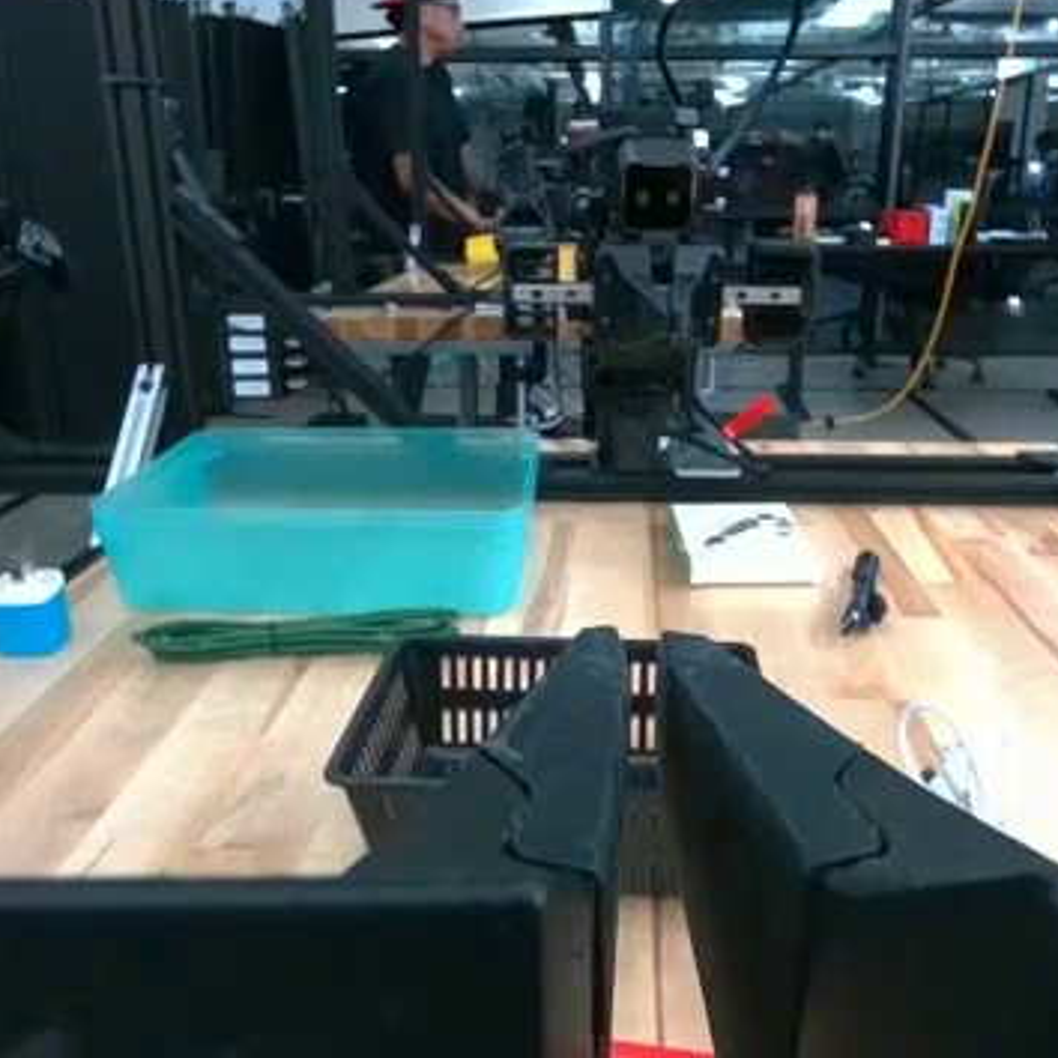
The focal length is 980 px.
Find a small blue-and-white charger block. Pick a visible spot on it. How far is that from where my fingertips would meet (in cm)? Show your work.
Where the fingertips would meet: pixel (660, 678), depth: about 10.9 cm
Small blue-and-white charger block: pixel (28, 620), depth: about 51.6 cm
Ahead = object depth - fingertip depth = 51.6 - 10.9 = 40.7 cm
Right of the fingertips: about -29.8 cm
Down from the fingertips: about 3.9 cm
Straight-line distance = sqrt(ahead^2 + right^2 + down^2) = sqrt(40.7^2 + (-29.8)^2 + 3.9^2) = 50.6 cm
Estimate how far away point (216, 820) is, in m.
0.389
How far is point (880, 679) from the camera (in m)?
0.495
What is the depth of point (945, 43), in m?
3.524
